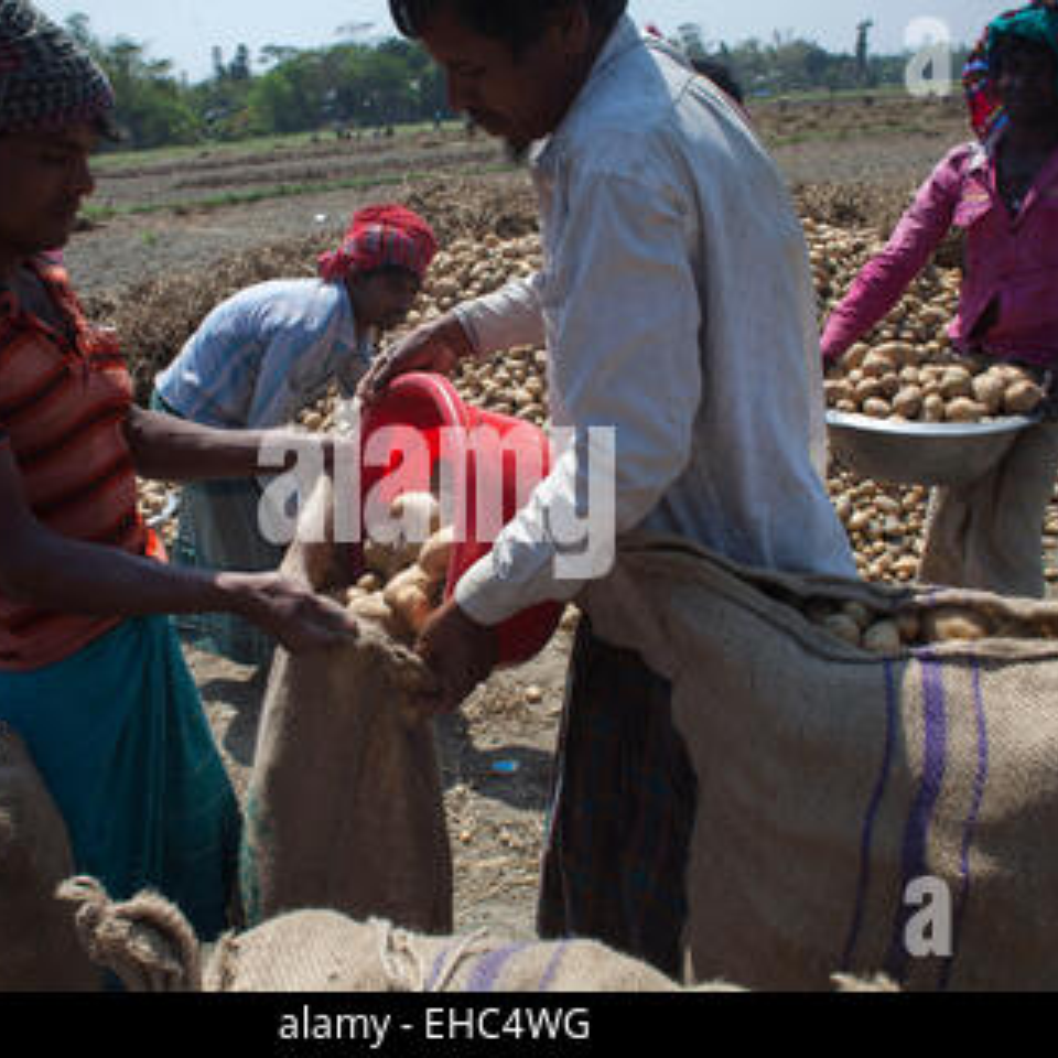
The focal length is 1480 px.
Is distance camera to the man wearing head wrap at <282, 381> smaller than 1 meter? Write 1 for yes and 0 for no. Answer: 0
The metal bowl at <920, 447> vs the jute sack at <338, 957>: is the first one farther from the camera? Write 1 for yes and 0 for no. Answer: 1
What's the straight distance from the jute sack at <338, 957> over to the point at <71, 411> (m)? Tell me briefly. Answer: The distance is about 0.82 meters.
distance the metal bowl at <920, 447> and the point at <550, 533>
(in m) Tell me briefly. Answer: The distance is about 1.35 meters.
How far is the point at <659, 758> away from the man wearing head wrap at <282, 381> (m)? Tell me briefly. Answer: I'd say 1.80 meters.
